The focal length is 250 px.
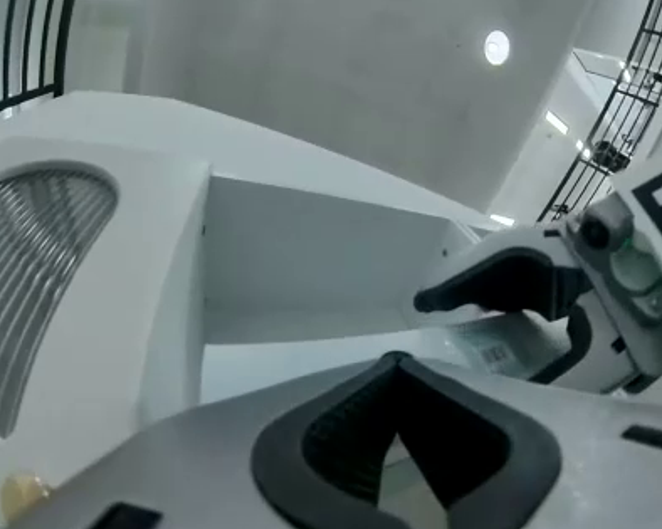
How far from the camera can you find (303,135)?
3.81 m

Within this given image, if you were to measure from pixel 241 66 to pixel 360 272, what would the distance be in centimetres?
390.2

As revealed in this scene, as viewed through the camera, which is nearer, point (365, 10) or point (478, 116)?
point (365, 10)

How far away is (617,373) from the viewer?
0.06 m

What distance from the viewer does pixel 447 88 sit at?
331.6 centimetres

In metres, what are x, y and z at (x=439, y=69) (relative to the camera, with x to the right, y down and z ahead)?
(1.568, -3.124, 3.088)

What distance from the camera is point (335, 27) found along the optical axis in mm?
2716

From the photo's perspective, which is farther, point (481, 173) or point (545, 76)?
point (481, 173)

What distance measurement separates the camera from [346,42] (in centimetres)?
287.5

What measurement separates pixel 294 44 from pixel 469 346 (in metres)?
4.13

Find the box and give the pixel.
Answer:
[508,345]

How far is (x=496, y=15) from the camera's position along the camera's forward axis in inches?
87.76

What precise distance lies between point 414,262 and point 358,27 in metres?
4.02

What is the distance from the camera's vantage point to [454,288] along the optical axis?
0.492ft

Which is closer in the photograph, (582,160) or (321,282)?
(321,282)

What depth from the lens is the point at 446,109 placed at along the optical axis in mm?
3640

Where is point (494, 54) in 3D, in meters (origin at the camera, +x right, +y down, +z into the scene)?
(2.378, -3.327, 2.619)

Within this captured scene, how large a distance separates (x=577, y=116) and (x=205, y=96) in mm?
6542
